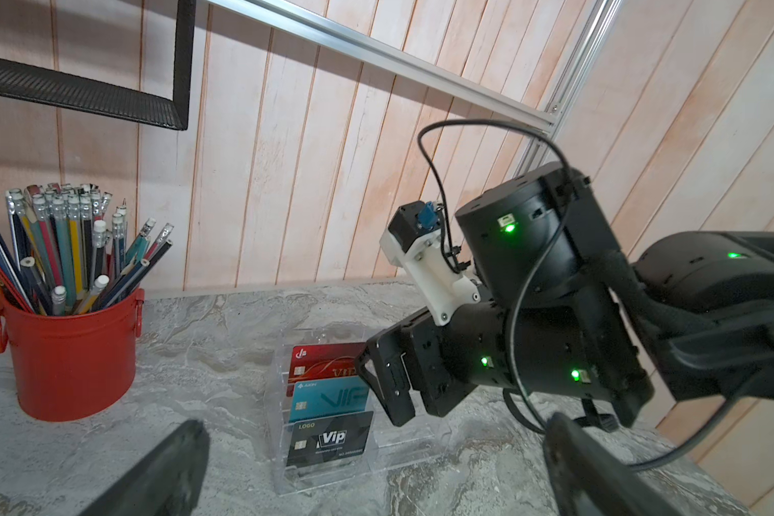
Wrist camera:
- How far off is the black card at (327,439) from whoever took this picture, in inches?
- 13.3 in
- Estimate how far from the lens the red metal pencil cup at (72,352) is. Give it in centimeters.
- 28.4 cm
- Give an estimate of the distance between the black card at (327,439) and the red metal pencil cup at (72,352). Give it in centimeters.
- 23.2 cm
